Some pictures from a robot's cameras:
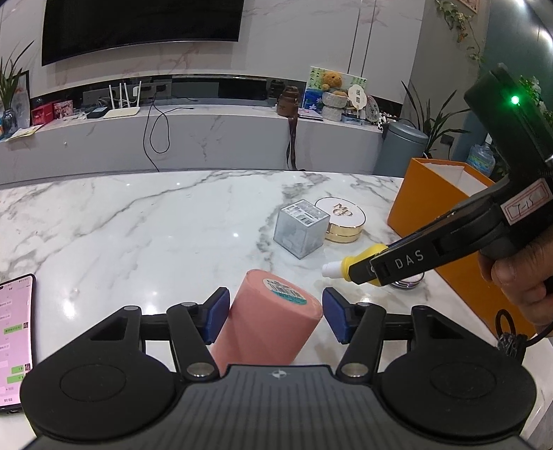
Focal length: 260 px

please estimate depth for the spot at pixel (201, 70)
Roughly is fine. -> 1.3 m
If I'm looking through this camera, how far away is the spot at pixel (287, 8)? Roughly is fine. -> 1.1 m
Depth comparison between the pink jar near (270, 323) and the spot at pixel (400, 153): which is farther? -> The spot at pixel (400, 153)
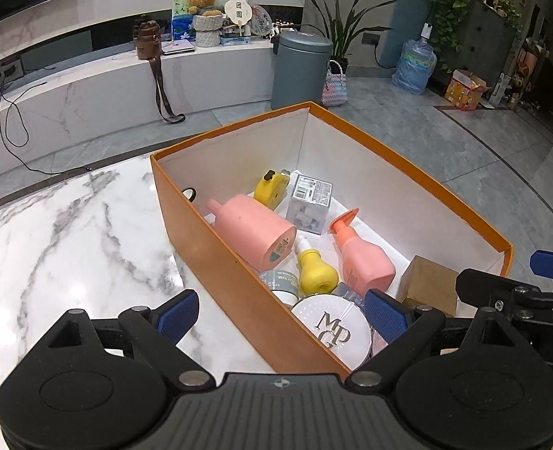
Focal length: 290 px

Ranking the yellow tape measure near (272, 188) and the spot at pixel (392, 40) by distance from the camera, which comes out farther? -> The spot at pixel (392, 40)
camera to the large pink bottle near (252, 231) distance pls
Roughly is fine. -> 0.3 m
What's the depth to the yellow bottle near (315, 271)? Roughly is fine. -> 0.3 m
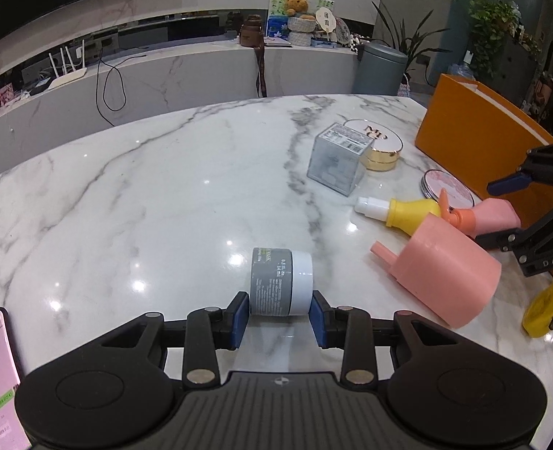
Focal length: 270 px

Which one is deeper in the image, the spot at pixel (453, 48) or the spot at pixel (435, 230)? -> The spot at pixel (453, 48)
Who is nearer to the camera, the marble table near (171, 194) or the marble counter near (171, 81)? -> The marble table
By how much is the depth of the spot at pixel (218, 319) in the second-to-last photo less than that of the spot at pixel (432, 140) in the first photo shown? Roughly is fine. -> 1.3 m
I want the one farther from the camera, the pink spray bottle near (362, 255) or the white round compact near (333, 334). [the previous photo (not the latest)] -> The pink spray bottle
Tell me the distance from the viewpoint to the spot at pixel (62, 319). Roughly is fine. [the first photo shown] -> 0.2 m
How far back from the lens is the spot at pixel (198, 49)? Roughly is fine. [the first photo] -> 1.2 m
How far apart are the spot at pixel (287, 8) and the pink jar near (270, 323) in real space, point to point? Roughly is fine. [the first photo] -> 1.6 m
